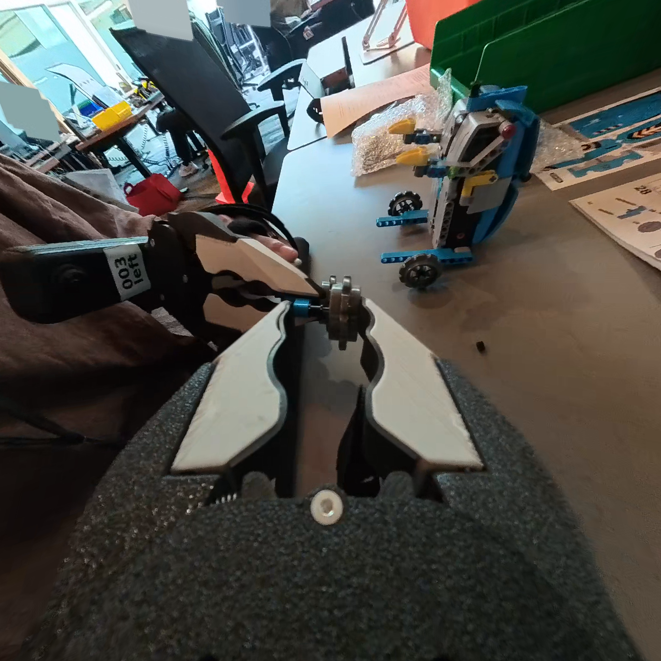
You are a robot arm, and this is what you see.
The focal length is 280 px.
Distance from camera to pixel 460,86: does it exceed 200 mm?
Yes.
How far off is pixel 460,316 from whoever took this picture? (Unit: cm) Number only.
24.8
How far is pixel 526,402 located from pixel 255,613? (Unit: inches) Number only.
8.4
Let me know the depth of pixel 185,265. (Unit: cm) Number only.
20.5
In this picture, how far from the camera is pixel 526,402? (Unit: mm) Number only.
193
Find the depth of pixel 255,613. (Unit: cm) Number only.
4.0
